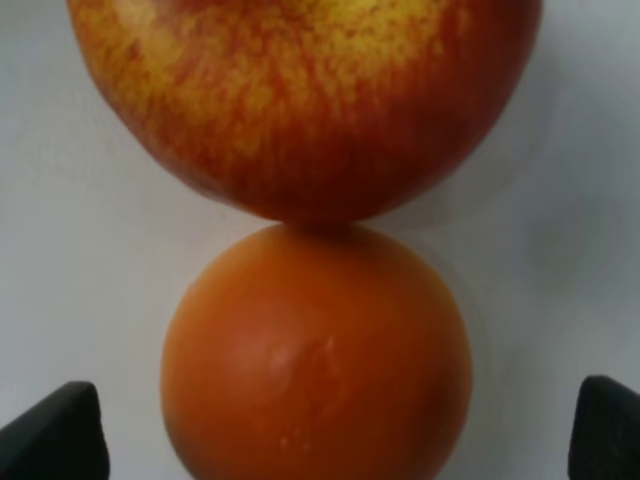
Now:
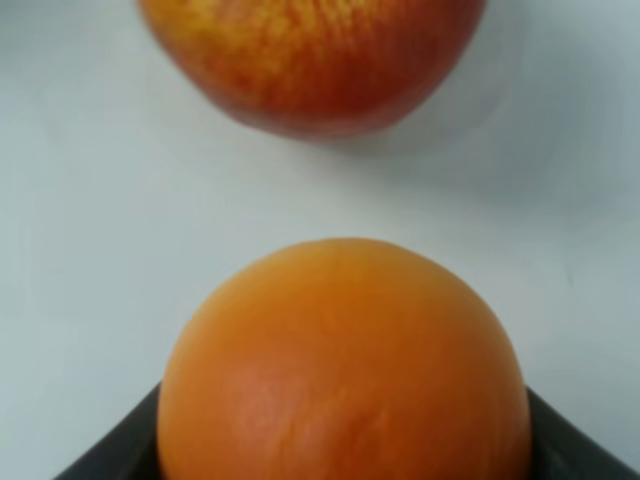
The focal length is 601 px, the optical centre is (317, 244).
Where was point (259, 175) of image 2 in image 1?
[234, 243]
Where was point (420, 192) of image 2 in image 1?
hidden
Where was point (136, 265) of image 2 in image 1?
[81, 343]
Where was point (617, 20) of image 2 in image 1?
out of view
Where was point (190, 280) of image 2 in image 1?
[145, 363]
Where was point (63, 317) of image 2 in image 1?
out of view
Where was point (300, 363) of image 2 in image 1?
moved
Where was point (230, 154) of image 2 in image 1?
[201, 217]
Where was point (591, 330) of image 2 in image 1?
hidden
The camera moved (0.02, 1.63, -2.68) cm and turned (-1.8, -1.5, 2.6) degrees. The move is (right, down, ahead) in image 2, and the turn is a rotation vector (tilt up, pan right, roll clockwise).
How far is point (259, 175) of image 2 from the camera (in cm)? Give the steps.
In image 1: (234, 243)
Lens distortion: small
Corrected for the turn = (234, 243) rotated by (1.8, 1.5, -2.6) degrees = (250, 228)
Disparity in y = 228 − 175 = 53 px
Pixels from centre = 228 − 244 = -16 px
Depth = (focal length × move down − pixels from centre × move ahead) ÷ disparity = (601 × 1.63 − (-16) × (-2.68)) ÷ 53 = (979.63 − 42.88) ÷ 53 = 936.75 ÷ 53 = 17.7 cm
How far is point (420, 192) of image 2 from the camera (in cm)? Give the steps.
In image 1: hidden, so can't triangulate
Depth ≈ 17.9 cm
